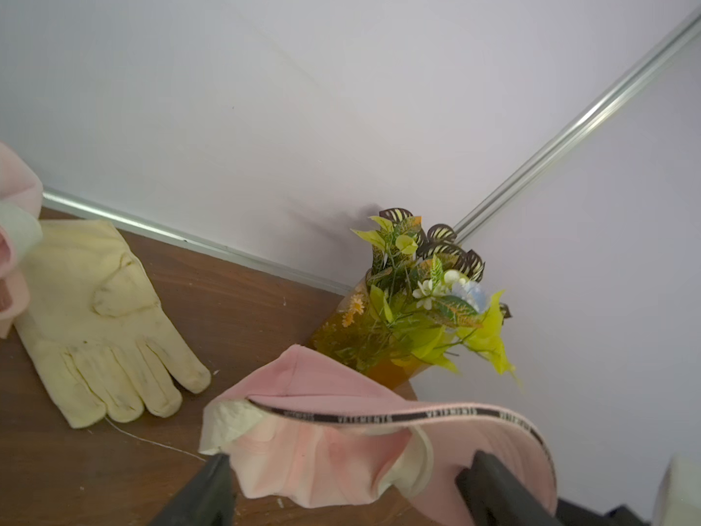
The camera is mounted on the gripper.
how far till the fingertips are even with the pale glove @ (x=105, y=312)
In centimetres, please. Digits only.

23.1

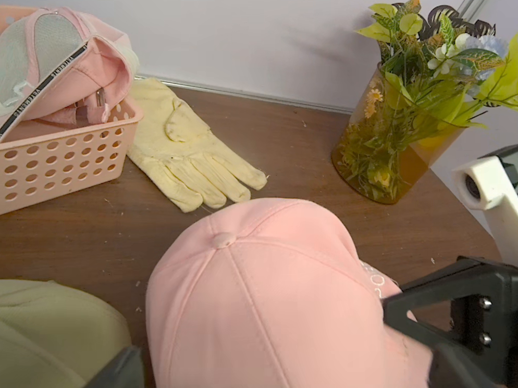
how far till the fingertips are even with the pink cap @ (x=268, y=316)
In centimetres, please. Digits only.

5.4

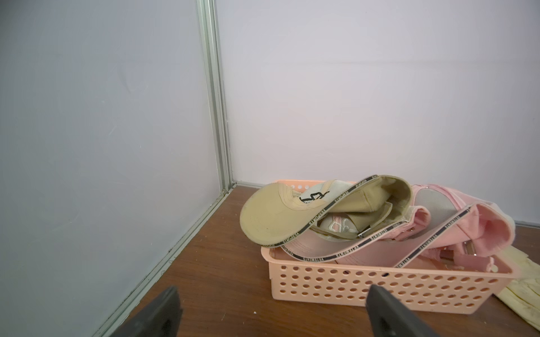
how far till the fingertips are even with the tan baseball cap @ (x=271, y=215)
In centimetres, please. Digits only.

16.5

